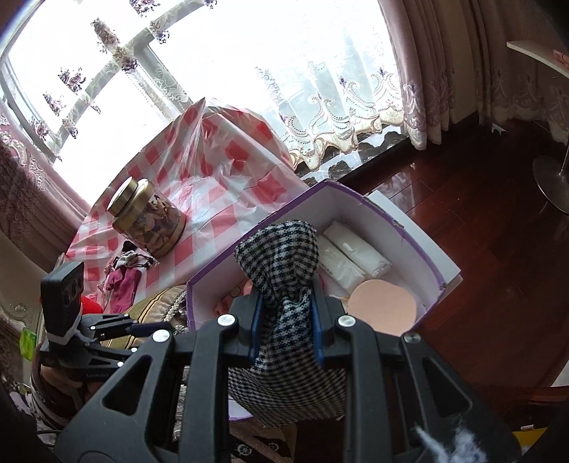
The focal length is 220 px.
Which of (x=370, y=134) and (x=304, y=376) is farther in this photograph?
(x=370, y=134)

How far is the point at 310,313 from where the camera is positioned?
0.093 meters

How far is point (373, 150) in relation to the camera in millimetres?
1112

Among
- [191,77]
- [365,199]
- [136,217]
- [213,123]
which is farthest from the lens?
[191,77]

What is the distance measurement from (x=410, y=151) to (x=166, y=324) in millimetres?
1313

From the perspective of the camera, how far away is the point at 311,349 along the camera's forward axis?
0.286 ft

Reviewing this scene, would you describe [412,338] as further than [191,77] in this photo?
No

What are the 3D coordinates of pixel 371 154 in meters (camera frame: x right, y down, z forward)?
(0.457, -0.368, 1.103)

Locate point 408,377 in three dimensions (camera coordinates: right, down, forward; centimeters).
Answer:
(3.7, 4.8, 4.7)

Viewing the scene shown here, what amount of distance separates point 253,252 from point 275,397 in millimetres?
80

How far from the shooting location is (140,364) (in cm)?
4.7

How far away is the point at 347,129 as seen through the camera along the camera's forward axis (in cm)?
94.9

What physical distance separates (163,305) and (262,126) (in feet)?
1.574

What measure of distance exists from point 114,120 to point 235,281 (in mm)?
852

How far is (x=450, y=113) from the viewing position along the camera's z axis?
868 millimetres

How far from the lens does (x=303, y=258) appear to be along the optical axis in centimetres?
10.4

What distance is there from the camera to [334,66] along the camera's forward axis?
78.1cm
